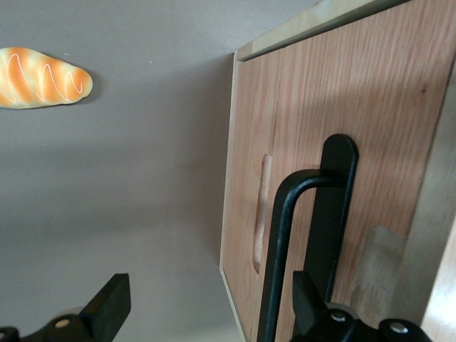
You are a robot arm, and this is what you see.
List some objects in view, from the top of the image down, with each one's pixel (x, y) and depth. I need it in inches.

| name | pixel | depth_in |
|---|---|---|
| orange bread loaf | [29, 78] | 11.6 |
| wooden cabinet | [380, 80] | 4.8 |

